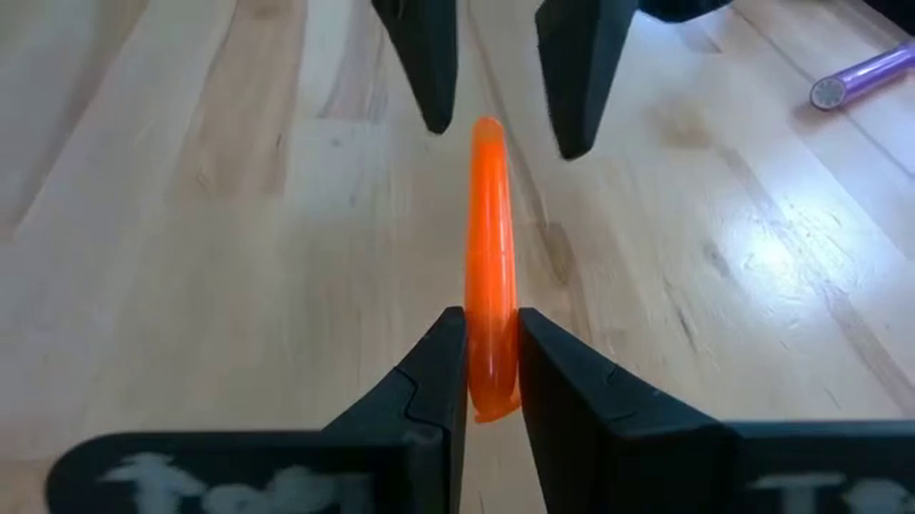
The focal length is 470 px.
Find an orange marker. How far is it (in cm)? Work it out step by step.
Position in the image: (491, 294)
Endpoints: (465, 270), (514, 268)
Apparent span = sqrt((514 - 465)^2 + (270 - 268)^2) = 49 px
Real span ≈ 1.2 cm
Distance = focal length * real span / apparent span = 470 * 1.2 / 49 = 11.5 cm
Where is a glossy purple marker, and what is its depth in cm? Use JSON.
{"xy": [844, 86], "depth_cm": 26.3}
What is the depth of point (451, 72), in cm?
12.6
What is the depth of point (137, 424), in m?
0.128
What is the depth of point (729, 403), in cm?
15.1
